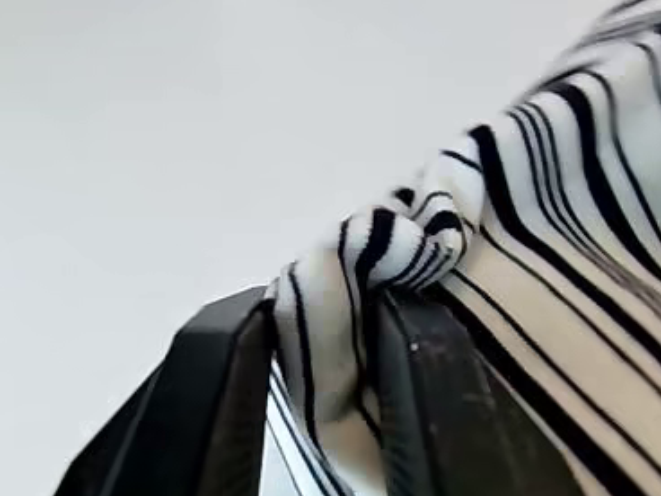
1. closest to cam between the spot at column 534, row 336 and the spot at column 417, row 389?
The spot at column 417, row 389.
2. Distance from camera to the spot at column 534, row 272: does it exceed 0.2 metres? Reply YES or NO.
NO.
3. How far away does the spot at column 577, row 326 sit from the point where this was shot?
Around 0.096 metres.
